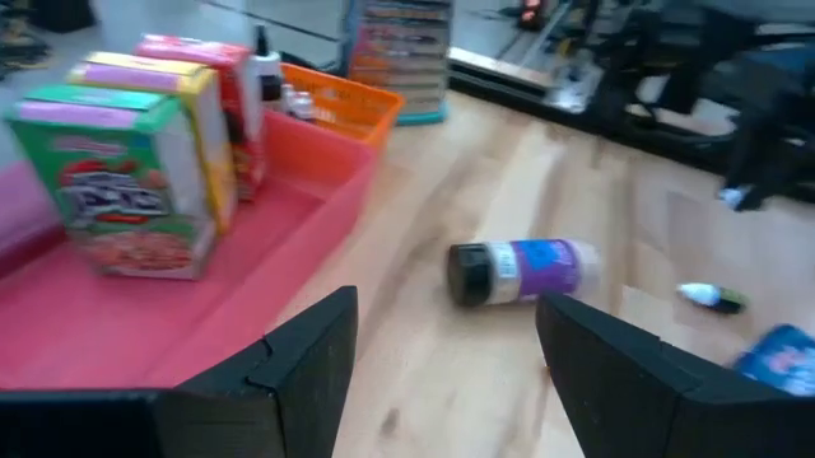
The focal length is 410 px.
- Can you confirm the yellow box seen at (185, 80) lies to the right of the end effector?
- No.
- Give the sideways, vertical and forward/back distances from the fingertips to the red box seen at (227, 57). Report lengths in centimetres.
- Left by 14.1 centimetres, up by 7.3 centimetres, forward by 21.8 centimetres.
- Lateral offset direction of the red tray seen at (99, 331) relative to the TCP: left or right?
- Left.
- Compute the left/right, up/down and forward/back components of the move to the green box seen at (106, 139), in the hand frame. Report lengths in centimetres.
- Left by 17.2 centimetres, up by 2.8 centimetres, forward by 12.3 centimetres.
